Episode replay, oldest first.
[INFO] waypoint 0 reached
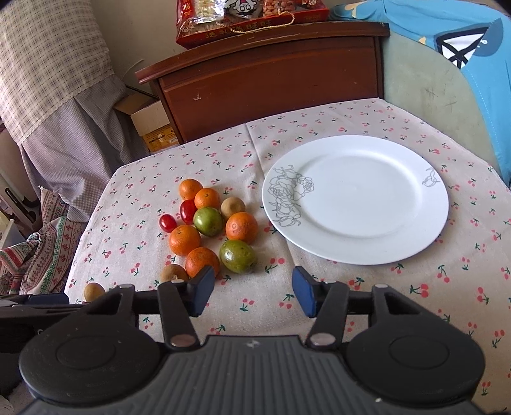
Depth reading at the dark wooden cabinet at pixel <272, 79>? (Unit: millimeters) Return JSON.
{"estimate_mm": 391}

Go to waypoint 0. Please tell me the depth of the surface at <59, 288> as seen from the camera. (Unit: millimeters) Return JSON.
{"estimate_mm": 380}

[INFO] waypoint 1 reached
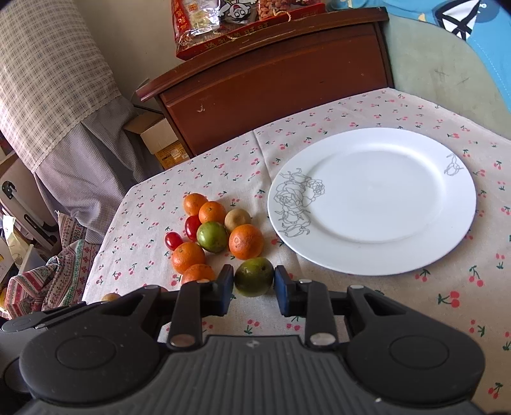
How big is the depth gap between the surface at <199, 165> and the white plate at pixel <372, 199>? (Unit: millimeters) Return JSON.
{"estimate_mm": 197}

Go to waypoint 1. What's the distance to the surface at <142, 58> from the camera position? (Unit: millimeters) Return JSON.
{"estimate_mm": 643}

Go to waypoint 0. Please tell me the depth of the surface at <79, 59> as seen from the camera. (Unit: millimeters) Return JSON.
{"estimate_mm": 379}

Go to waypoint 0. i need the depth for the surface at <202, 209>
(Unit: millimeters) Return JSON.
{"estimate_mm": 239}

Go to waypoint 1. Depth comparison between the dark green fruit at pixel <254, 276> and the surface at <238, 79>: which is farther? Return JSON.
{"estimate": "surface at <238, 79>"}

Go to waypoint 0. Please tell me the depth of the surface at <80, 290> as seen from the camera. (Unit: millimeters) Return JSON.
{"estimate_mm": 230}

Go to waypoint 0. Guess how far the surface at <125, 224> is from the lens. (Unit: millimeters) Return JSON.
{"estimate_mm": 301}

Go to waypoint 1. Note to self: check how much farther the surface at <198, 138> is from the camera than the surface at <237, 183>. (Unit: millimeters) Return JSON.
{"estimate_mm": 143}

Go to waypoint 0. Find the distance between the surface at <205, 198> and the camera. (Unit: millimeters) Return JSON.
{"estimate_mm": 259}

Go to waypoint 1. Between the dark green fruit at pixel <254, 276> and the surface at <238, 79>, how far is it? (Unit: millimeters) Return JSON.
{"estimate_mm": 363}

